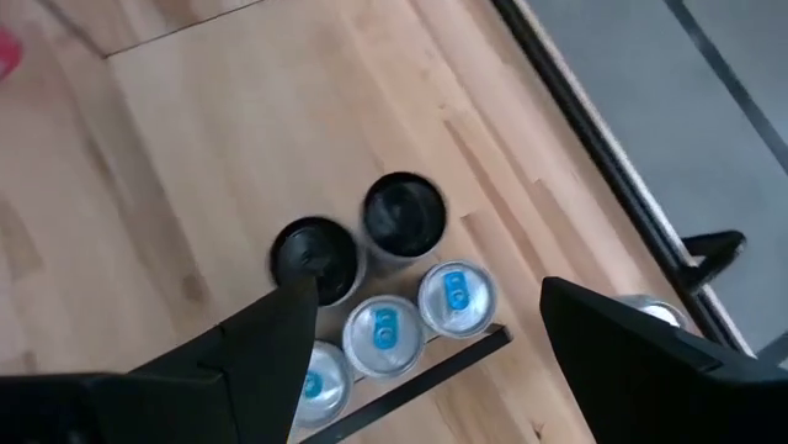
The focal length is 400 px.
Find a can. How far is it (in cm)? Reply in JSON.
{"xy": [384, 327], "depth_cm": 25.3}
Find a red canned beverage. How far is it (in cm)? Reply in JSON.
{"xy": [9, 43], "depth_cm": 42.1}
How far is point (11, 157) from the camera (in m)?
0.42
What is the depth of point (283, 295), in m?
0.09
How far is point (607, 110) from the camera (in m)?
1.50
